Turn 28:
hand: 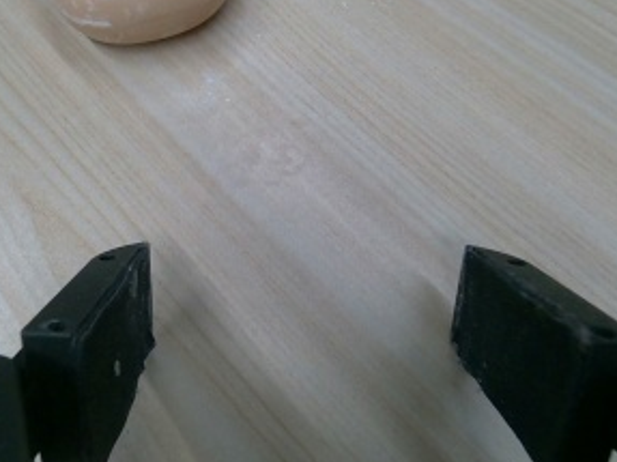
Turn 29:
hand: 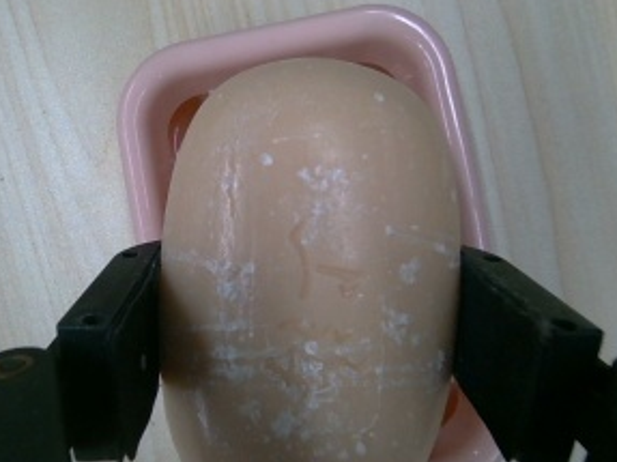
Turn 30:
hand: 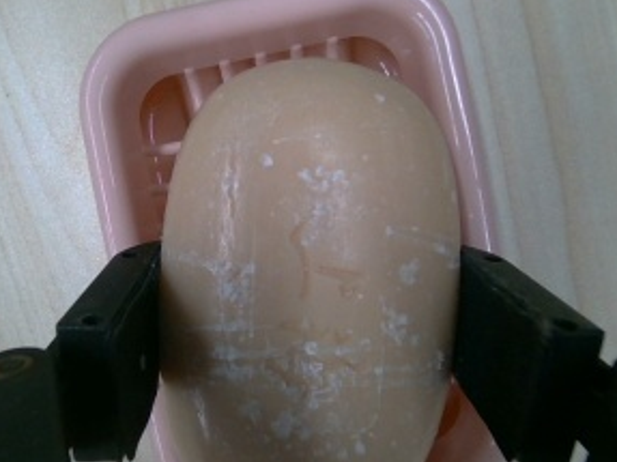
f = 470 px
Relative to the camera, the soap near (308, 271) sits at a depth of three inches.
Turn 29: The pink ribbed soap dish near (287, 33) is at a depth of five inches.
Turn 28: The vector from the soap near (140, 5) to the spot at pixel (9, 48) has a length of two inches.
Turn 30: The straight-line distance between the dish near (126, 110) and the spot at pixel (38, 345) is three inches.
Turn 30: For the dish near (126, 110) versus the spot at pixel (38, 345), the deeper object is the spot at pixel (38, 345).
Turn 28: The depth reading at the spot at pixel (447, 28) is six inches.
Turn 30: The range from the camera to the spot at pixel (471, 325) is three inches.
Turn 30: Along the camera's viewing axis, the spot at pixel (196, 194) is three inches out.
